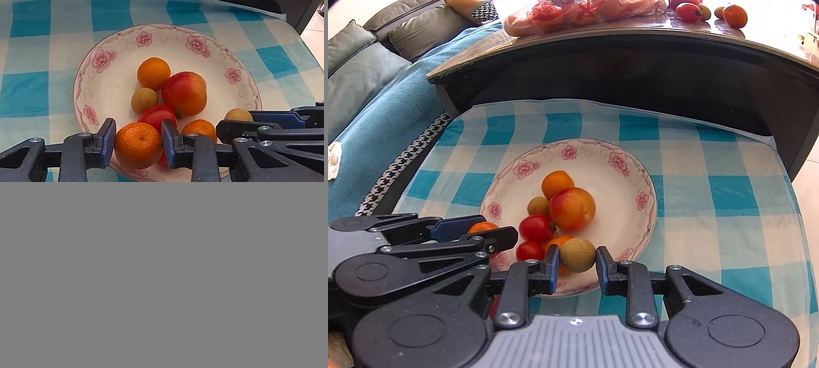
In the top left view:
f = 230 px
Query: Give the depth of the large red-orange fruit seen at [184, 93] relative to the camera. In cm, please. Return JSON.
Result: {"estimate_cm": 19.9}
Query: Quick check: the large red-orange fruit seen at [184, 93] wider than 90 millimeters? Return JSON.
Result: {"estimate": false}
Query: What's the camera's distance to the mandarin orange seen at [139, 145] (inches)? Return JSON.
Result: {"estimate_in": 5.3}
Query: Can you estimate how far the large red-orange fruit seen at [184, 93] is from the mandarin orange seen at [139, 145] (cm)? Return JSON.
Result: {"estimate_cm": 8.0}
